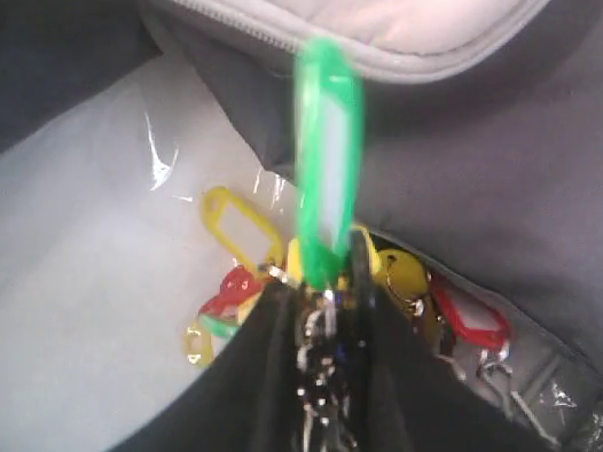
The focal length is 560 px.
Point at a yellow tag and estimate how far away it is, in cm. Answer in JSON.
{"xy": [240, 227], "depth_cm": 23.3}
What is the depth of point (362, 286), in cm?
10.7
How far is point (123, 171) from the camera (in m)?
0.23
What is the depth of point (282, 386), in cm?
8.7
